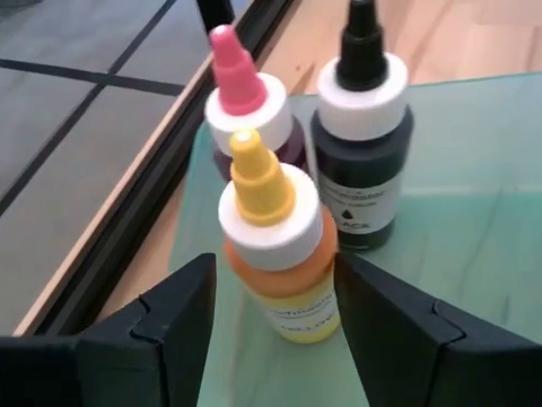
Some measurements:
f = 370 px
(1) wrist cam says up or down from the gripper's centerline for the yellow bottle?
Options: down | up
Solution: up
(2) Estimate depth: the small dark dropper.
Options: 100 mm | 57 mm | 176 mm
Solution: 100 mm
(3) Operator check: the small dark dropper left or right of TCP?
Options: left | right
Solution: right
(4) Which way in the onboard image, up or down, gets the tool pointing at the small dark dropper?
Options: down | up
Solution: up
